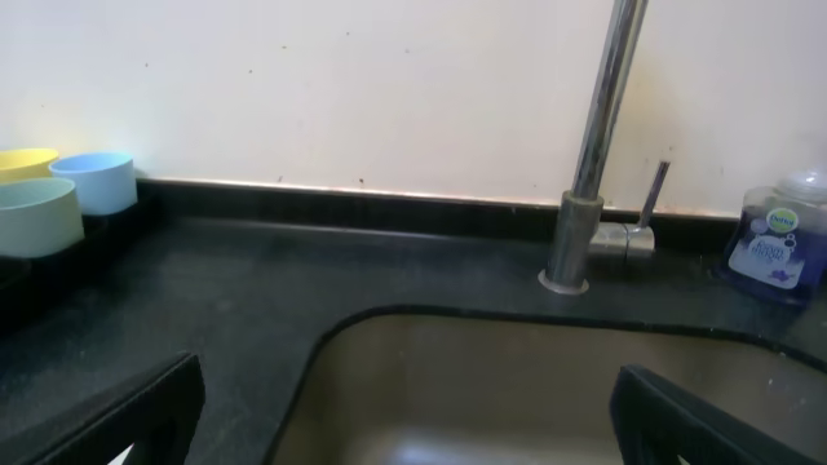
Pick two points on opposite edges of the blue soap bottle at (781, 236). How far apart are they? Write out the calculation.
Physical size ≈ 12.3 cm
Edge pixels: (766, 297), (798, 173)
Size in pixels = √((798 − 766)² + (297 − 173)²) = 128 px
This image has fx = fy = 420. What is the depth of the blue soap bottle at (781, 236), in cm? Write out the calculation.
Depth = focal length × physical size / size in pixels = 420 × 12.3 / 128 = 40.4 cm
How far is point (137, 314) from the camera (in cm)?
36.1
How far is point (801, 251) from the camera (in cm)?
39.4
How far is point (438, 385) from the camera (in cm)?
36.9
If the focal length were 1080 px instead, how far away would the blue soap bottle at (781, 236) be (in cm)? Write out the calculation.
Depth = focal length × physical size / size in pixels = 1080 × 12.3 / 128 = 103.8 cm
